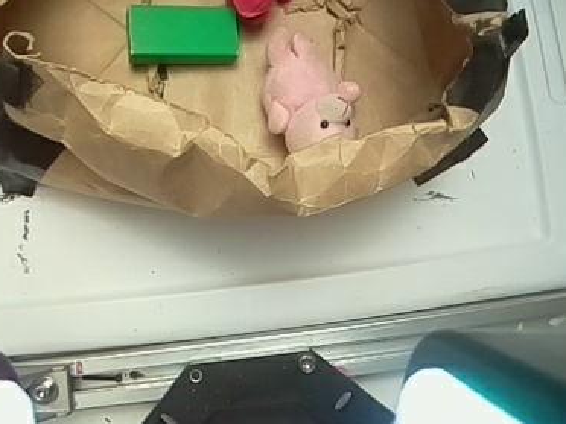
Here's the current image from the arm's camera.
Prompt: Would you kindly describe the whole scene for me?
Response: A crumpled brown paper container holds a green block, a pink plush toy and a red or pink object that is partly out of view. It sits on a white surface with some black tape around its edges. A metal rail and dark gripper parts can be seen along the bottom of the photo.

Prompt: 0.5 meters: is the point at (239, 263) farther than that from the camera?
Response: no

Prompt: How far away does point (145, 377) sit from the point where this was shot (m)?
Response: 0.285 meters

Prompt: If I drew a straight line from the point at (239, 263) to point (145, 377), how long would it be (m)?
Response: 0.087 meters

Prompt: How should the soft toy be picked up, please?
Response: Grip it gently around its body.

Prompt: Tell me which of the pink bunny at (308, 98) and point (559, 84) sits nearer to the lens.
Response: the pink bunny at (308, 98)

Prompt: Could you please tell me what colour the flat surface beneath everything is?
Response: White or very pale grey.

